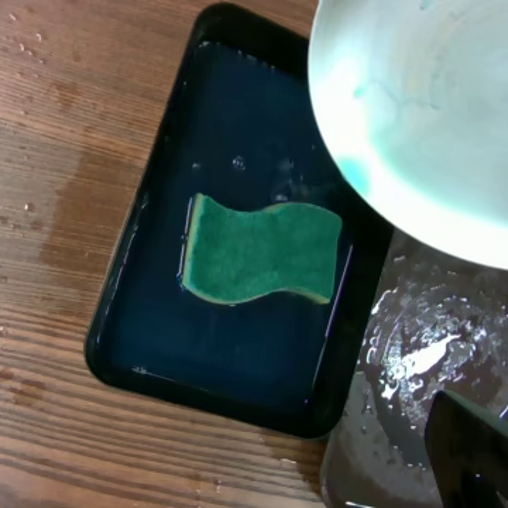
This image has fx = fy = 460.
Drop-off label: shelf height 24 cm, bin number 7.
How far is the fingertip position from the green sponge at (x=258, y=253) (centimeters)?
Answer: approx. 24.1 cm
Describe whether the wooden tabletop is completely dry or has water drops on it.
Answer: It has water drops on it.
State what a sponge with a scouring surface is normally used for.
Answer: It is normally used for scrubbing and cleaning dishes or surfaces.
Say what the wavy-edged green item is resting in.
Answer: The wavy-edged green item is in a black rectangular tray.
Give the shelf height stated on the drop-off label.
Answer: The shelf height is 24 cm.
